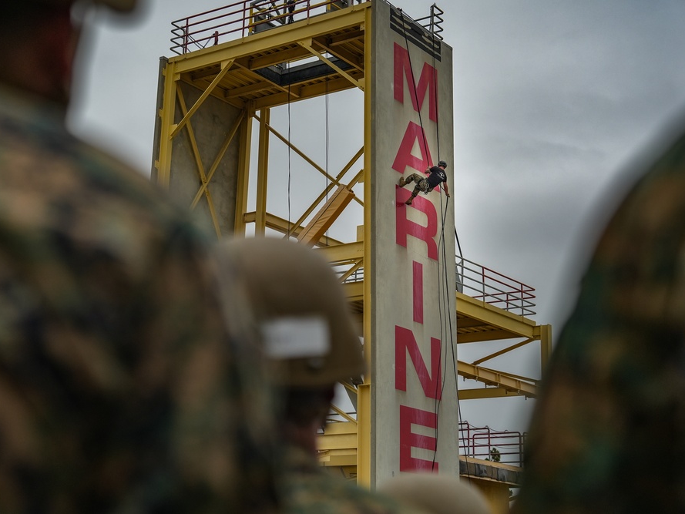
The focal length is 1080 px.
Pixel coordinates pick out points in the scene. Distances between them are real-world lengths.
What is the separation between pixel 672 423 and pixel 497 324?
2708 cm

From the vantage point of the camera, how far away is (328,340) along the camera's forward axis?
2.64 m

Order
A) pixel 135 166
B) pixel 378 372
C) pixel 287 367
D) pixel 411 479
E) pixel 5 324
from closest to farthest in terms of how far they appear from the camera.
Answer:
1. pixel 5 324
2. pixel 135 166
3. pixel 287 367
4. pixel 411 479
5. pixel 378 372

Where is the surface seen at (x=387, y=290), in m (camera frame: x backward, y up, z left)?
(-20.68, -0.65, -0.87)

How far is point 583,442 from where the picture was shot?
128 centimetres

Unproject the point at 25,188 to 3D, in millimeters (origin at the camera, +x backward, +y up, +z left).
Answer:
(-1104, 70, 324)

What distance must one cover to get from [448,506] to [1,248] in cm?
256

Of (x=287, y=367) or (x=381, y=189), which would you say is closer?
(x=287, y=367)

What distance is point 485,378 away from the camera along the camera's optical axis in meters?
29.5

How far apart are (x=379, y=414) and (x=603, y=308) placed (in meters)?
18.5

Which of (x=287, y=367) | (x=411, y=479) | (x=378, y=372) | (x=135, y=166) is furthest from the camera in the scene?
(x=378, y=372)

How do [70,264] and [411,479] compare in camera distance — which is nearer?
[70,264]

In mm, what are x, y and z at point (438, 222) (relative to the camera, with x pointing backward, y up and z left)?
(-22354, 714, -1968)

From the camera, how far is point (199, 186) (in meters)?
26.4

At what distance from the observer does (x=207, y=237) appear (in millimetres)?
1185

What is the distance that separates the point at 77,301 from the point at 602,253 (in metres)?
0.63

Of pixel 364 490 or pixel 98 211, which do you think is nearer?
pixel 98 211

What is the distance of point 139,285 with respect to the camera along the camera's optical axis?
1.10 m

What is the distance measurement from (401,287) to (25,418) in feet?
66.0

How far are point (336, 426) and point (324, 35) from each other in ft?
27.5

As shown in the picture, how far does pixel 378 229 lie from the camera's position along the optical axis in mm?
20792

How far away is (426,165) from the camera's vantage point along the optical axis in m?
22.5

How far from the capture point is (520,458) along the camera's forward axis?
4.87 feet
